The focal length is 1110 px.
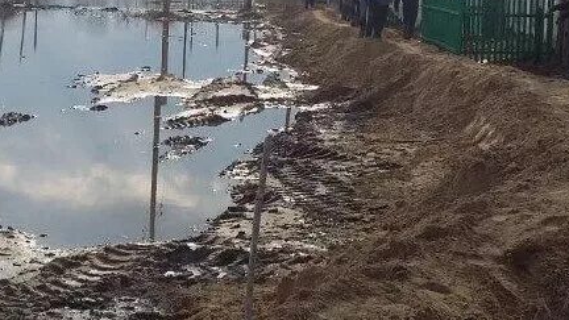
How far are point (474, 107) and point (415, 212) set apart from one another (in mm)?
4620

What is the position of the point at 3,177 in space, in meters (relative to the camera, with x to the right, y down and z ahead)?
(-2.97, 0.19, 11.55)

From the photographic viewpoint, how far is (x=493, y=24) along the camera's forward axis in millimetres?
19397

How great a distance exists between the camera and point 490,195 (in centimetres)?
893

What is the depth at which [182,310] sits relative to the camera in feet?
22.7

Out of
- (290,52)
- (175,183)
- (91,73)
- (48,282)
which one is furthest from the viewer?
(290,52)

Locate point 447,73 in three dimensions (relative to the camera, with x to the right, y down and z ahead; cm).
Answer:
(225, -122, 1582)

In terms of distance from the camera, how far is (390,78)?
18.1 meters

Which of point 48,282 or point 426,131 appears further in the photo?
point 426,131

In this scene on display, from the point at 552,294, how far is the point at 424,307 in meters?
1.20

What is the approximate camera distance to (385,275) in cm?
632

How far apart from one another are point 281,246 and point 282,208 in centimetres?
144

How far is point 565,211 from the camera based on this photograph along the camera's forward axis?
7586mm

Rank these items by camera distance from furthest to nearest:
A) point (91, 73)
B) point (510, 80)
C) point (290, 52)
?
point (290, 52) > point (91, 73) > point (510, 80)

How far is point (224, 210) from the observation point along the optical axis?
33.6 feet

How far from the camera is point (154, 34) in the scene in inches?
1449

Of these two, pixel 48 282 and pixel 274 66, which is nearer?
pixel 48 282

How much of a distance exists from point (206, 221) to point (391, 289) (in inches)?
156

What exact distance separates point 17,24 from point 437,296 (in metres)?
37.1

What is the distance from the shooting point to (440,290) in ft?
20.0

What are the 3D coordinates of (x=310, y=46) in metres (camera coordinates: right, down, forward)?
(0.66, -2.95, 29.03)

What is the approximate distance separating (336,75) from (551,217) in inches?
556
